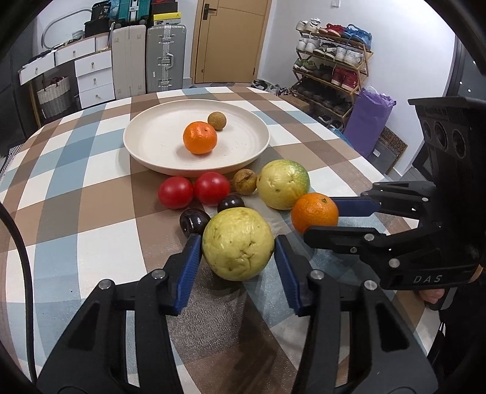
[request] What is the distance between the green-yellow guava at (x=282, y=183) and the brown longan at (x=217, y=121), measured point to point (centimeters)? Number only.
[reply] 15.8
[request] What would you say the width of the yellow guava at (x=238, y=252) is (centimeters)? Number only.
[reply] 4.5
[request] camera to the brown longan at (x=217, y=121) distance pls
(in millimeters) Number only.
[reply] 258
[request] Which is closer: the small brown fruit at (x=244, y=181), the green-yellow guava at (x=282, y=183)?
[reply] green-yellow guava
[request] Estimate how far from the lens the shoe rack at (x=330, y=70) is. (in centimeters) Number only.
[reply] 122.2
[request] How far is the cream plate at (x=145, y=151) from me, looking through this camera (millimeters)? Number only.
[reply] 215
